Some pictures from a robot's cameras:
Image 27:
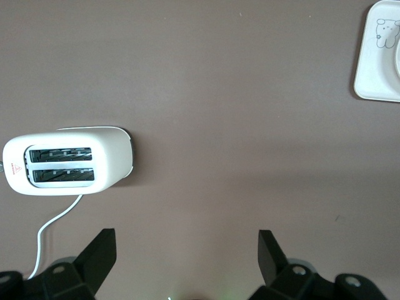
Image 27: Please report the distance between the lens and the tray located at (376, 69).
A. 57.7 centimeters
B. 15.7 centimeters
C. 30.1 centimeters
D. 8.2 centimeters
A.
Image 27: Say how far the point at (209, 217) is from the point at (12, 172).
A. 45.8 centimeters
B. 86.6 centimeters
A.
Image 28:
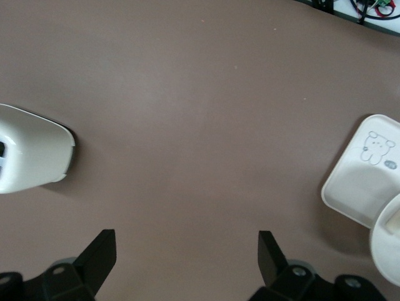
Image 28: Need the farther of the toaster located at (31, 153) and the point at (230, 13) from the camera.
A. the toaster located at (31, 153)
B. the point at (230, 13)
B.
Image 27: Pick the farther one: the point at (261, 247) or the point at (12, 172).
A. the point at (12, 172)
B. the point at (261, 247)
A.
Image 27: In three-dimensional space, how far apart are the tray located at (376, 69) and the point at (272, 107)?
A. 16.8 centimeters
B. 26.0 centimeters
B.
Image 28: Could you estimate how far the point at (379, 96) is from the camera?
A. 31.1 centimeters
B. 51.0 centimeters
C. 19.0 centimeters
B.
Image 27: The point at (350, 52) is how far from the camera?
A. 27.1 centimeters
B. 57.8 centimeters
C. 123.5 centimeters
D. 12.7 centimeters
B.
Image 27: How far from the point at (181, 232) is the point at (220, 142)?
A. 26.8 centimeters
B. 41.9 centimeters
A.
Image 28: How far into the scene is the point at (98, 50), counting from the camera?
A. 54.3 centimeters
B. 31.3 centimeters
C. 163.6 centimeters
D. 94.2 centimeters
A.
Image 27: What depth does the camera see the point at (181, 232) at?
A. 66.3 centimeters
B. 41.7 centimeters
A.
